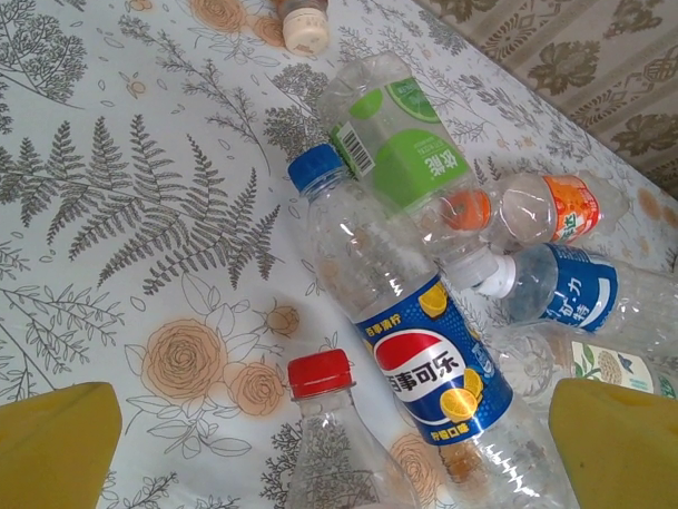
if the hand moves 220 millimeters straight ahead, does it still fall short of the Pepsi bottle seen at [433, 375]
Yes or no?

No

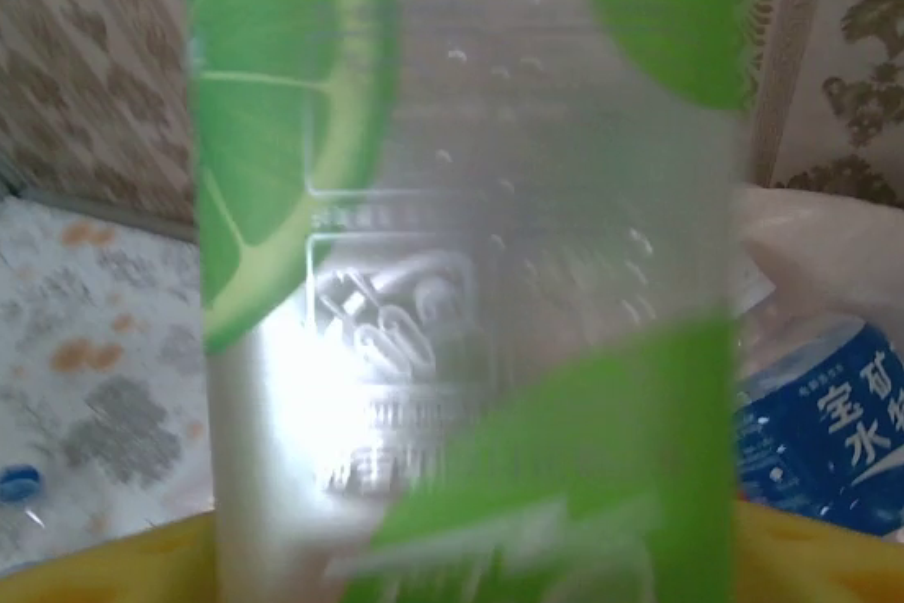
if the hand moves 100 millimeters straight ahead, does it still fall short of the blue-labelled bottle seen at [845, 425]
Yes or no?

No

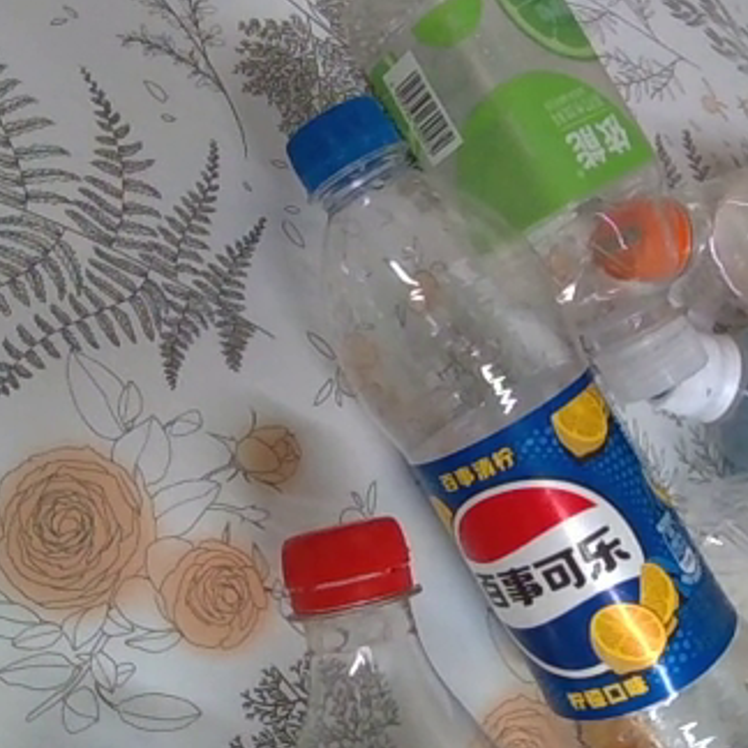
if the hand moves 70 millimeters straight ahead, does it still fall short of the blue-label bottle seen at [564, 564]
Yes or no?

Yes

